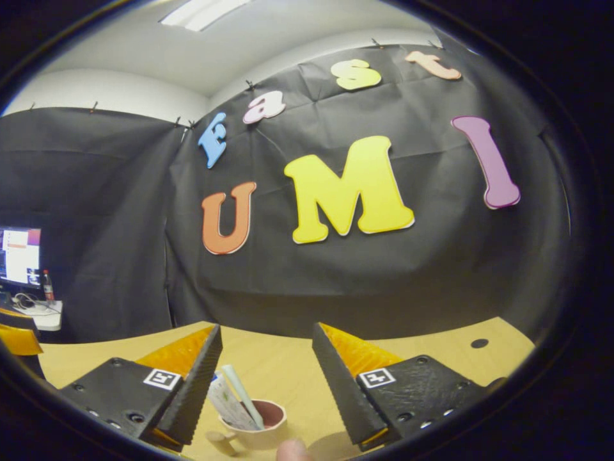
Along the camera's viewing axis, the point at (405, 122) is 22.3 in out.
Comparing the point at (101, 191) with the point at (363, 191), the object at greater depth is the point at (101, 191).
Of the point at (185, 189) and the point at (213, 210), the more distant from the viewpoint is the point at (185, 189).
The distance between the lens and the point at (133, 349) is 16.0 in.
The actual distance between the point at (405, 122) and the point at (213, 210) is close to 37.2 in.
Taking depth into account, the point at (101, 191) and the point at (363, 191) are 53.7 in apart.
